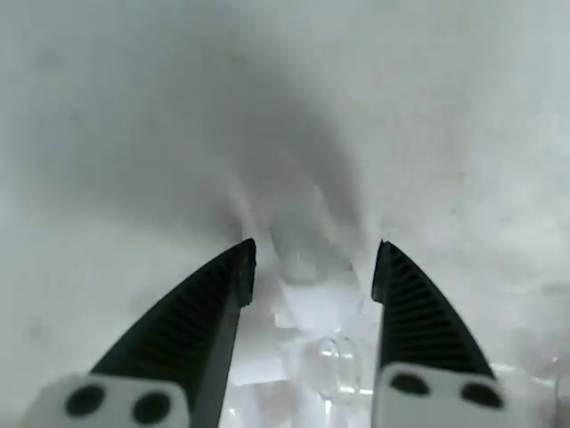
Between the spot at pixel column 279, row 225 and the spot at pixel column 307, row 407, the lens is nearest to the spot at pixel column 279, row 225.
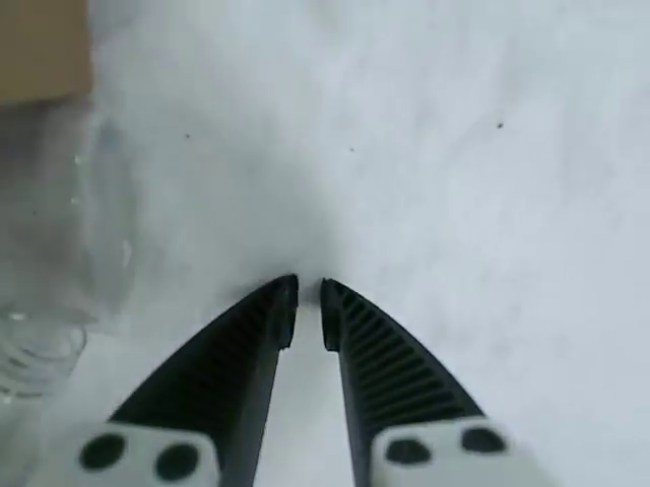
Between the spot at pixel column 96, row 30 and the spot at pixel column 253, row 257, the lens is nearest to the spot at pixel column 96, row 30.
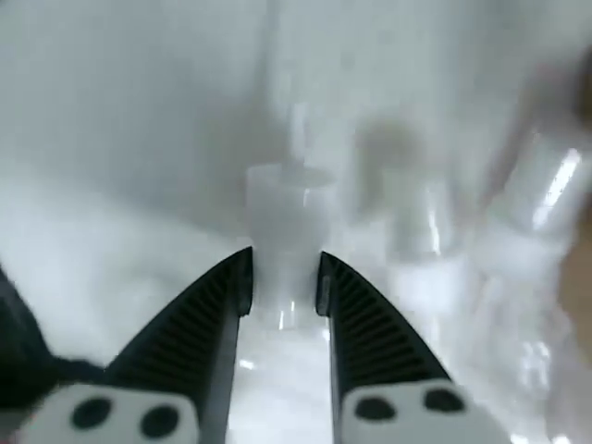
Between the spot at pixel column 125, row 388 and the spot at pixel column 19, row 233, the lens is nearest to the spot at pixel column 125, row 388.
